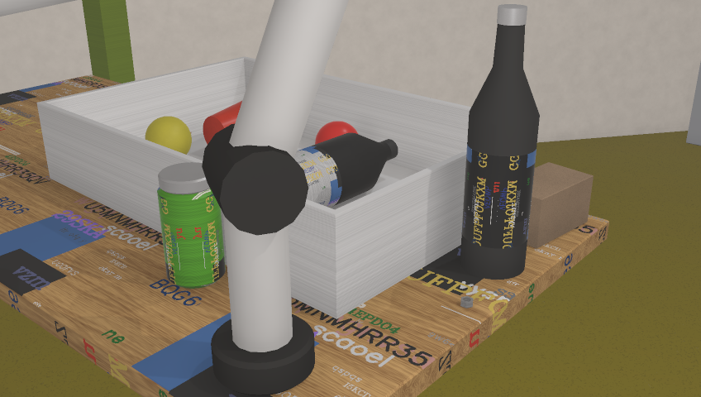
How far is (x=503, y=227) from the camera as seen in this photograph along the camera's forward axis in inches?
33.01

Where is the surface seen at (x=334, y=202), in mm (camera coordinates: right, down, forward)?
(-22, 5, 1010)

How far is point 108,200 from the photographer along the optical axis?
3.449 ft

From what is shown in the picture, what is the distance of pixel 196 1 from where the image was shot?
3197mm

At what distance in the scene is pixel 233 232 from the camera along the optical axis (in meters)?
0.64

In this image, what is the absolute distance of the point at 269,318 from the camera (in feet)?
2.18

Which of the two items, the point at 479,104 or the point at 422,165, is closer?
the point at 479,104

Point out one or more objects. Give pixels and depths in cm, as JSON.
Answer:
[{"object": "jar", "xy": [190, 227], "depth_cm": 81.3}]

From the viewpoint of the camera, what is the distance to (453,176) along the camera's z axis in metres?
0.89

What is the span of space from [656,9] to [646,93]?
42.2 cm

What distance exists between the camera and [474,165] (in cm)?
82.8

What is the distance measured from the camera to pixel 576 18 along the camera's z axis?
141.59 inches

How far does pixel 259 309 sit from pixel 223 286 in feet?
0.67

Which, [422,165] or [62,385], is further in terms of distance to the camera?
[62,385]

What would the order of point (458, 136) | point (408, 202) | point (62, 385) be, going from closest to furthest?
point (408, 202)
point (458, 136)
point (62, 385)

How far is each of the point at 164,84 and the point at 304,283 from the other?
1.943 ft

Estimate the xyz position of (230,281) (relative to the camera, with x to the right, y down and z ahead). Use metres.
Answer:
(-0.106, 0.073, 0.663)

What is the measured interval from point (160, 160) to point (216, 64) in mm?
443
